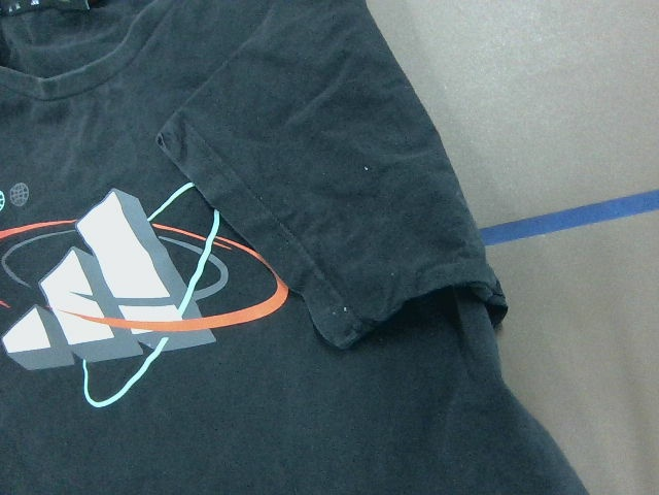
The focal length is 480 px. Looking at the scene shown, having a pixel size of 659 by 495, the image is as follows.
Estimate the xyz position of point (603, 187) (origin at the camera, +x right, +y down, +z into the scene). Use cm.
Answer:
(14.1, -3.0, 24.5)

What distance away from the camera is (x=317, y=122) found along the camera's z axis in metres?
0.284

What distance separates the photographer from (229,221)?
29.5cm

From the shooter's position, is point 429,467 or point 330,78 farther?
point 330,78

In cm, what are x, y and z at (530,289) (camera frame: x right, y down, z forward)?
(10.5, 2.3, 24.9)

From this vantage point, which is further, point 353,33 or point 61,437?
point 61,437

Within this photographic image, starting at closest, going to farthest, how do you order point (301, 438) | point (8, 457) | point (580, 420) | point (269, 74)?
point (580, 420)
point (301, 438)
point (269, 74)
point (8, 457)

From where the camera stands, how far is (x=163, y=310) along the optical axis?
307 mm

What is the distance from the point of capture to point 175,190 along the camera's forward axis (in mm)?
315

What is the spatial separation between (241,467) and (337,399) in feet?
0.232

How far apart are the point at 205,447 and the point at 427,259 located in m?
0.174

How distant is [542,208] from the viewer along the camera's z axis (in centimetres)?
25.3

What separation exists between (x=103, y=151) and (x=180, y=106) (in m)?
0.067

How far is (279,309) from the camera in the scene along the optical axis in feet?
0.941

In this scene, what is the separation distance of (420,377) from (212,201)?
0.163 metres

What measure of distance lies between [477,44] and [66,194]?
290mm

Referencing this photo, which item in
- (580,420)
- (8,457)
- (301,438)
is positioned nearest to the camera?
(580,420)

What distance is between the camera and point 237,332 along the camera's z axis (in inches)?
11.48

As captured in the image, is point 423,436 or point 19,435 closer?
point 423,436

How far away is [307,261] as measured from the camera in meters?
0.274

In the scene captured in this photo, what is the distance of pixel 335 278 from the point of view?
0.868 ft

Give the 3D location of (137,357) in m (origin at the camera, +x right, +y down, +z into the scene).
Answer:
(-0.125, 0.072, 0.308)

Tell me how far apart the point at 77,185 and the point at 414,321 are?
251 mm
